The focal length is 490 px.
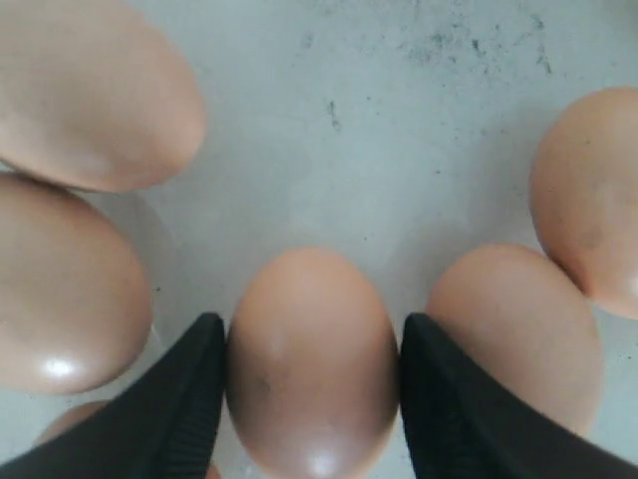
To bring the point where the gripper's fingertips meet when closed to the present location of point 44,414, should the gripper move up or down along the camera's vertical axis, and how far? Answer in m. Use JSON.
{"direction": "down", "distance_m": 0.023}

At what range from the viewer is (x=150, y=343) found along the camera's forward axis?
141 mm

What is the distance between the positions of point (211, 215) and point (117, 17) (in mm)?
59

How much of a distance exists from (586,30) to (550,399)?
0.110 meters

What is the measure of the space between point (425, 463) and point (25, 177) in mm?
100

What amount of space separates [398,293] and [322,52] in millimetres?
75

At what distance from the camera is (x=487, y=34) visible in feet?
0.481

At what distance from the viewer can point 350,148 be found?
0.475 feet

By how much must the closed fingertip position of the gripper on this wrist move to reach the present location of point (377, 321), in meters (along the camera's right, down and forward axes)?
(0.014, -0.008, -0.009)

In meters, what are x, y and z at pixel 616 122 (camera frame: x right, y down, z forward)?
(0.067, -0.021, 0.111)

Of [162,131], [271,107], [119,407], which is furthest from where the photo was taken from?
[271,107]

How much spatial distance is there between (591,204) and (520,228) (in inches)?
1.66

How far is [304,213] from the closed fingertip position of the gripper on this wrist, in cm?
4.1

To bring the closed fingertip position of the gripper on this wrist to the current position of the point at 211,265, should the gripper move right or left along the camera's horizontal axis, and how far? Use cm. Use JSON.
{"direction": "left", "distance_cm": 3.0}

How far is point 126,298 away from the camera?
0.104 metres

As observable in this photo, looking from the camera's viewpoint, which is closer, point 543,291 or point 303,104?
point 543,291

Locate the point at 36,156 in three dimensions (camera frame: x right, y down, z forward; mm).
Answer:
(-53, -12, 94)

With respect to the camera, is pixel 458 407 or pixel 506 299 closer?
pixel 458 407

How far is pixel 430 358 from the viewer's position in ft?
0.318

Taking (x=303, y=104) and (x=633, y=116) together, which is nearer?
(x=633, y=116)

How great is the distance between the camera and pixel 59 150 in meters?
0.093

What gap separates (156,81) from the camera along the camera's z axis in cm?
9.9

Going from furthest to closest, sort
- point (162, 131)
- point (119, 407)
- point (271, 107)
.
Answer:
point (271, 107) > point (162, 131) > point (119, 407)

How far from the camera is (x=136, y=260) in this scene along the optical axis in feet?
0.367

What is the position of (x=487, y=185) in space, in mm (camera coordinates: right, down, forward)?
(52, -10, 150)

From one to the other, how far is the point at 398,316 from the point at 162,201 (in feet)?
0.253

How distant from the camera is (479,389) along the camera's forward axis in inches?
3.36
